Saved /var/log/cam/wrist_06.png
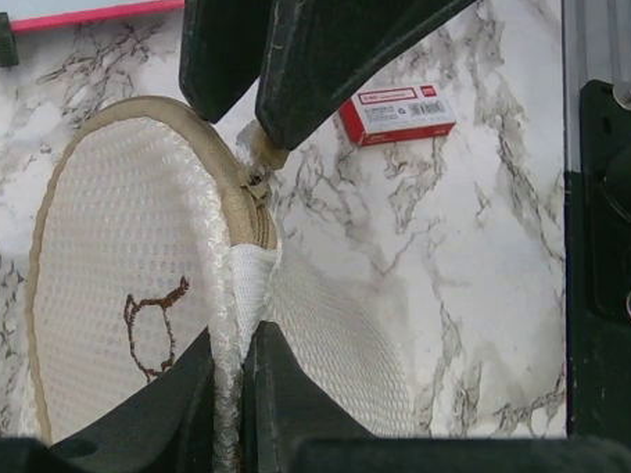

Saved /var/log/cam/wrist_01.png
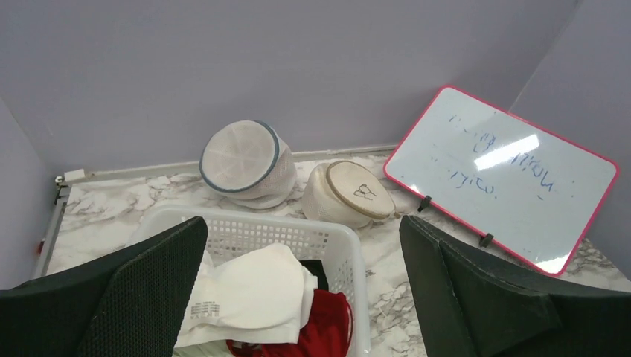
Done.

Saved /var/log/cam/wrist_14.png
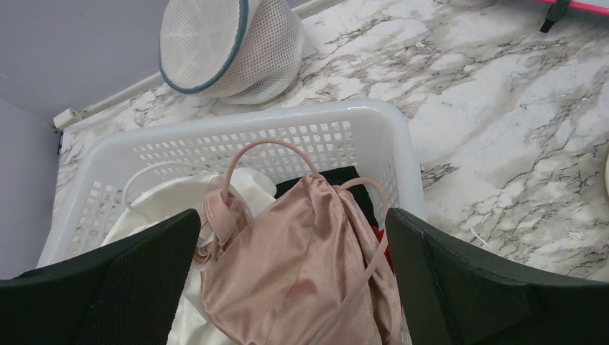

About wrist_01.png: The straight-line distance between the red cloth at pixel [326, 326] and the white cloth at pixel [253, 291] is 11.8 centimetres.
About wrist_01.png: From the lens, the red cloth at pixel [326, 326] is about 46.4 centimetres away.
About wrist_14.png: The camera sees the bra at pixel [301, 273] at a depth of 22.6 centimetres.
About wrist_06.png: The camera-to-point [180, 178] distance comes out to 14.5 centimetres.
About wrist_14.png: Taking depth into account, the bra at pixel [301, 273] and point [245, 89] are 27.9 centimetres apart.
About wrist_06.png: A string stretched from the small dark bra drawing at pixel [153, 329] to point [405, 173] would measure 27.6 centimetres.
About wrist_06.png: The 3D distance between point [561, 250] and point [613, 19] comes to 25.2 centimetres.
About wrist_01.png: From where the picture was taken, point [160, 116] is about 65.6 centimetres away.
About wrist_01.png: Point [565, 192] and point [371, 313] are 49.9 centimetres apart.
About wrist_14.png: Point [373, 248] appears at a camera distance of 21.6 centimetres.
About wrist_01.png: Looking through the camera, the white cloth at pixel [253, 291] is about 45.3 centimetres away.
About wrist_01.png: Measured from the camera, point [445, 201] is 71.7 centimetres away.
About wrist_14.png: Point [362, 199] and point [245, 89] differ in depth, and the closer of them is point [362, 199].
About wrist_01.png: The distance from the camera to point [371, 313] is 55.6 centimetres.
